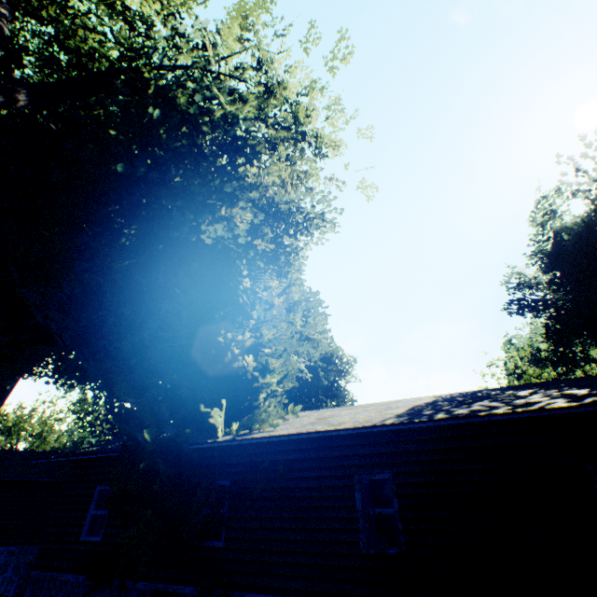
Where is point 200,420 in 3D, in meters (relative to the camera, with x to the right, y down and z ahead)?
(-3.64, 4.50, 11.03)

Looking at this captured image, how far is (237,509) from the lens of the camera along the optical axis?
8773mm

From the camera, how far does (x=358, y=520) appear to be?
24.3 feet

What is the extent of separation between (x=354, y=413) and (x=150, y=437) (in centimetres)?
642

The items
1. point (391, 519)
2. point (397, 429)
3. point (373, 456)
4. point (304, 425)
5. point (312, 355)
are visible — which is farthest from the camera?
point (312, 355)

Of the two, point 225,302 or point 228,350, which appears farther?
point 225,302

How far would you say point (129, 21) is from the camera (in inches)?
246

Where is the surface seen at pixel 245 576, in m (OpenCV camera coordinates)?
(-1.38, 7.28, 7.80)

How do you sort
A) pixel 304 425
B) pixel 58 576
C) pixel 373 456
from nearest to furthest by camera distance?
pixel 373 456 < pixel 304 425 < pixel 58 576

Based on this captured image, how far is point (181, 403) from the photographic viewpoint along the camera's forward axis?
11219 mm

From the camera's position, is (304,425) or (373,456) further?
(304,425)

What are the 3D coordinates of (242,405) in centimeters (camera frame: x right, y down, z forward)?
(-212, 401, 1121)

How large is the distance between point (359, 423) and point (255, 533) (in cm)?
432

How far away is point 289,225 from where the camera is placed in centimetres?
1373

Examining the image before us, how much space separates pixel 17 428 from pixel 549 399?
341 feet

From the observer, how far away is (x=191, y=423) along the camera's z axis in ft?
37.8

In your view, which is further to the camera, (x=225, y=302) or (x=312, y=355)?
(x=312, y=355)

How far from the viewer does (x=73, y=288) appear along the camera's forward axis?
11828 millimetres

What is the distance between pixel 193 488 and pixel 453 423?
26.2ft

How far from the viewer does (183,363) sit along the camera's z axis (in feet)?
36.3

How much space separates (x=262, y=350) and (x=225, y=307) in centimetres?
233

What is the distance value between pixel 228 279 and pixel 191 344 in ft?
10.3

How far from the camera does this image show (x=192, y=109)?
8484mm
